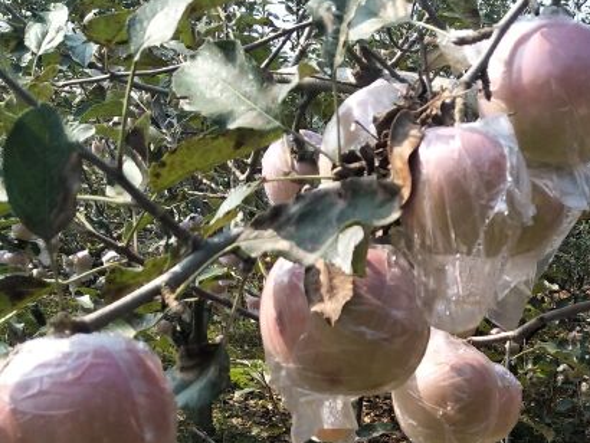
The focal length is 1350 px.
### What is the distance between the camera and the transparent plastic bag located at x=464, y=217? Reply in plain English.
Looking through the camera, the transparent plastic bag located at x=464, y=217 is about 71.1 cm away.

